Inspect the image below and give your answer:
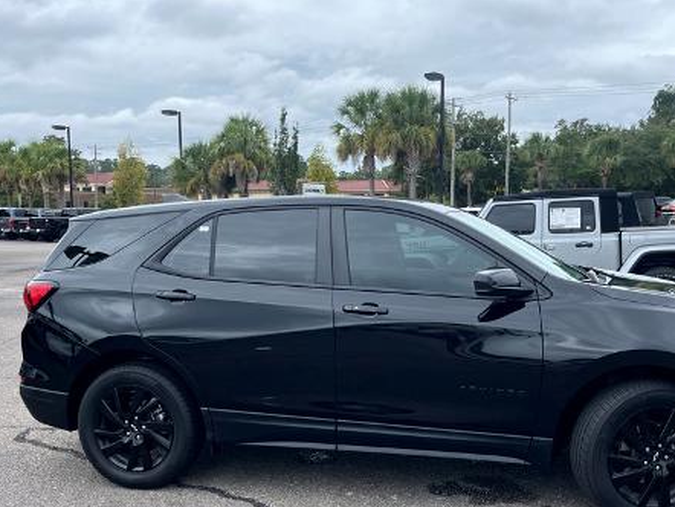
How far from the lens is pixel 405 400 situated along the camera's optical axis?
3924mm

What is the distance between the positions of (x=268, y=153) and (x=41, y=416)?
38.8 m

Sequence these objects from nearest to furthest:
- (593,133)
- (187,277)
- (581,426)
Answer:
(581,426) → (187,277) → (593,133)

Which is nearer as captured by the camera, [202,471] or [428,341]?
[428,341]

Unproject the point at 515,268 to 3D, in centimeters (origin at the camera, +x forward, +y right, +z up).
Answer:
(391, 91, -7)

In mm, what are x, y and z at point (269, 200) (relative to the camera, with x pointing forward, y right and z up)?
(4442, -383, 297)

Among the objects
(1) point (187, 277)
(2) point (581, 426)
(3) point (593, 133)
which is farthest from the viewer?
(3) point (593, 133)

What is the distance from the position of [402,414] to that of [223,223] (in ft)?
4.96

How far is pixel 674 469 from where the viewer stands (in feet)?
12.0

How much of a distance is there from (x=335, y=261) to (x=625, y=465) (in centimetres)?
180

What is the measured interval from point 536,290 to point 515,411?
0.61 metres

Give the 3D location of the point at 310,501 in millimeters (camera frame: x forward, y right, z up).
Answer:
(4159, -145, -1346)

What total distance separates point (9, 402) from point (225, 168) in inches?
1431

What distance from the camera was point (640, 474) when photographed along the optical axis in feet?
12.0

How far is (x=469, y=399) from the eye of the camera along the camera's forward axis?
3.83 metres

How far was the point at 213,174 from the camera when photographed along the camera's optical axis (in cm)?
4231

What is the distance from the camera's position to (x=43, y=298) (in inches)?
184

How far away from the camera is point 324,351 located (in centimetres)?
404

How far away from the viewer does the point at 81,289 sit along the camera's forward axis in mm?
4574

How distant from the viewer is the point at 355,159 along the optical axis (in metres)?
38.0

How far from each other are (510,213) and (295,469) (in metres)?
6.96

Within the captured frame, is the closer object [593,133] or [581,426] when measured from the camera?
[581,426]
